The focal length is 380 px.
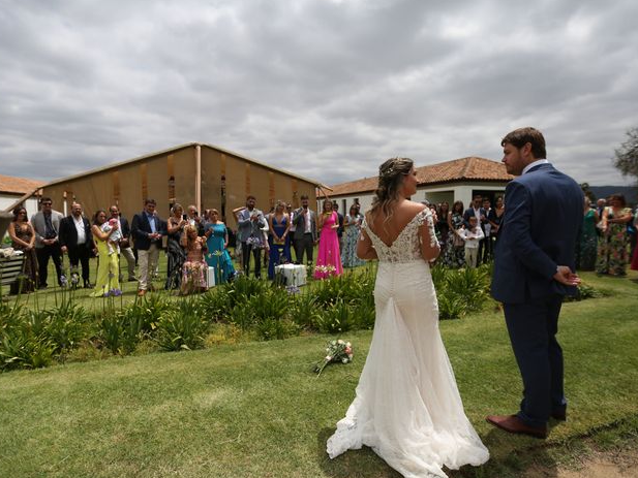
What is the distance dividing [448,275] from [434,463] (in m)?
5.75

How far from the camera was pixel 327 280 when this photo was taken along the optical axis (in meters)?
6.96

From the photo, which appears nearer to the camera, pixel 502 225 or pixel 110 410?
pixel 502 225

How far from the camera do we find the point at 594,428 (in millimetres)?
3060

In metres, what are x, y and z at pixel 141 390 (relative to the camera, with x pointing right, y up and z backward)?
(-1.79, -1.53, -3.77)

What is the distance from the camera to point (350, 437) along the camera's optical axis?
2.82 metres

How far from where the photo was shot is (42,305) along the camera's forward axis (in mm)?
7063

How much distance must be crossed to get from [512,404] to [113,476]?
329 cm

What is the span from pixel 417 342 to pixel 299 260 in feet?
25.5

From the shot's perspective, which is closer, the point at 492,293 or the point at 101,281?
the point at 492,293

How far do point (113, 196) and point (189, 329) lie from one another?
10.9m

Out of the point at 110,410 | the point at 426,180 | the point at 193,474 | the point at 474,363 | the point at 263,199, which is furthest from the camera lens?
the point at 426,180

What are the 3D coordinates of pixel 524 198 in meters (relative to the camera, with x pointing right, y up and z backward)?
(1.45, 0.28, -2.66)

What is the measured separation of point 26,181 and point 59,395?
52.6 m

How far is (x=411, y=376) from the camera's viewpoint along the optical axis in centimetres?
275

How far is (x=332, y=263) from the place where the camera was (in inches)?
396

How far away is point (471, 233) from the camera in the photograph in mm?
10508

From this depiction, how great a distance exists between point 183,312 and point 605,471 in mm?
4928

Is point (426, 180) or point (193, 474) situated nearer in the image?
point (193, 474)

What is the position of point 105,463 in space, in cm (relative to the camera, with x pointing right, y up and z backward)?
(-152, -161, -267)

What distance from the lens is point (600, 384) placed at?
3.81 metres

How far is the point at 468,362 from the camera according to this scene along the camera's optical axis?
438 cm

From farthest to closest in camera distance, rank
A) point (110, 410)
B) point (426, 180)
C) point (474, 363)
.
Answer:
point (426, 180) > point (474, 363) > point (110, 410)
